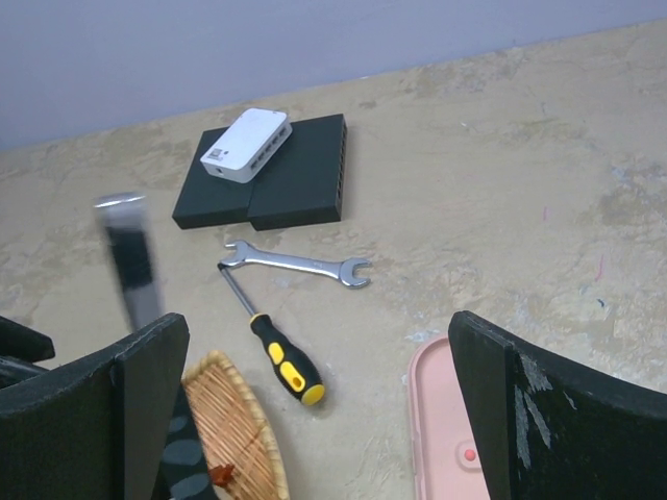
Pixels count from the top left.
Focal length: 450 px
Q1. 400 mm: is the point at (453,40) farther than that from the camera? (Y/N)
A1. Y

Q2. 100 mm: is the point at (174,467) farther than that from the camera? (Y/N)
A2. Y

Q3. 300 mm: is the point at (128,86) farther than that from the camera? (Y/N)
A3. Y

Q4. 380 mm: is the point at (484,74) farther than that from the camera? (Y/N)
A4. Y

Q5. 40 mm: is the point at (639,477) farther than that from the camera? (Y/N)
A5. Y

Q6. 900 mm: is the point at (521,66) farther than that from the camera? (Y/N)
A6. N

